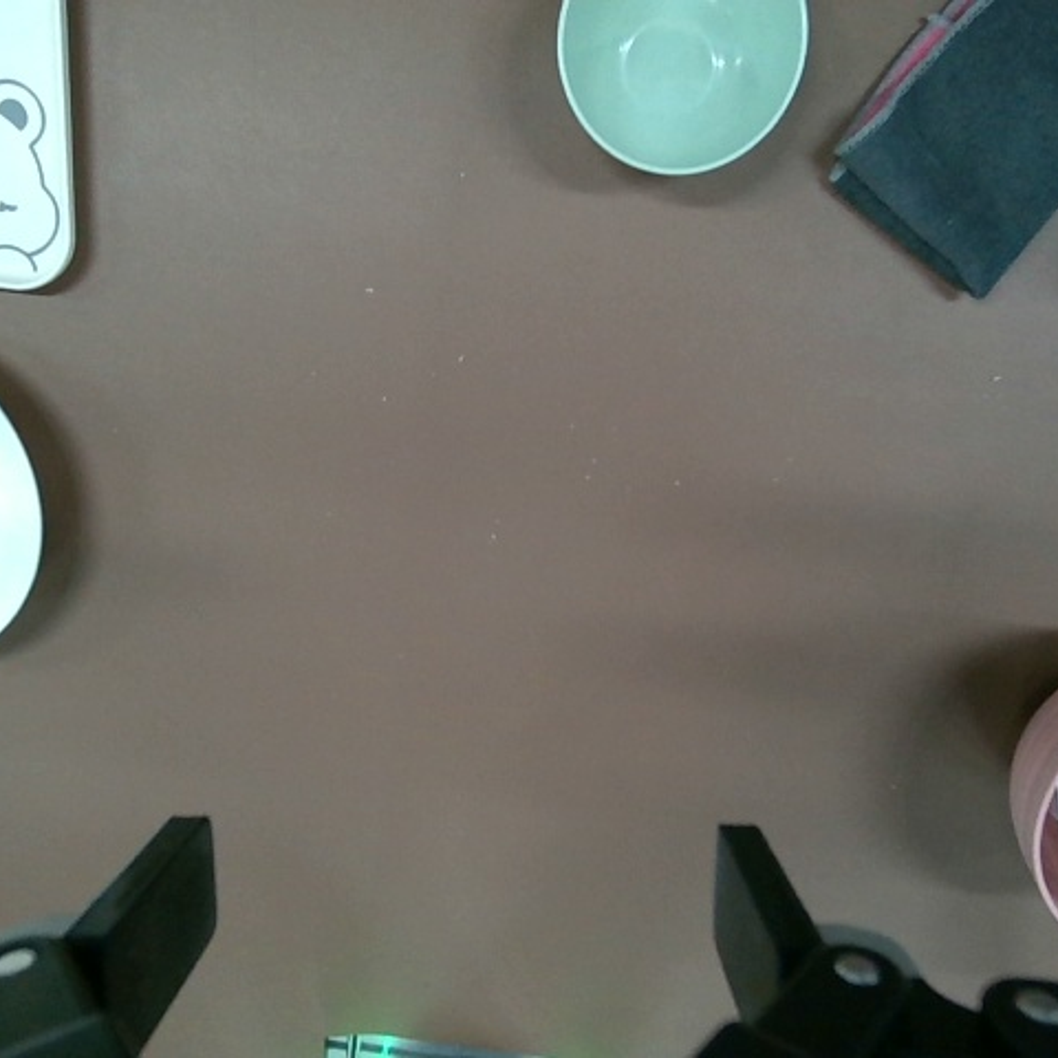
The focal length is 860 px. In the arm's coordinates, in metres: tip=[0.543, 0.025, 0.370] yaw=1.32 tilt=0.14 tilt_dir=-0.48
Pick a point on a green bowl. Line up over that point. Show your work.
Green bowl: at (677, 82)
Going straight down, the gripper lands at: (524, 476)
Gap right in the picture ≈ 0.084 m
Gap up in the picture ≈ 0.217 m
Picture right, in the arm's axes = (cos(yaw), sin(yaw)) = (cos(1.32), sin(1.32)) = (0.248, 0.969)
Picture up, in the arm's axes = (-sin(yaw), cos(yaw)) = (-0.969, 0.248)
Move = gap right × picture right + gap up × picture up = 0.084 × (0.248, 0.969) + 0.217 × (-0.969, 0.248) = (-0.189, 0.135) m
Target = tip + move = (0.543, 0.025) + (-0.189, 0.135) = (0.354, 0.160) m
Length of the move = √((-0.189)² + 0.135²) = 0.232 m
Lined up before the move (within 0.02 m)? 0.232 ≥ 0.02, so no
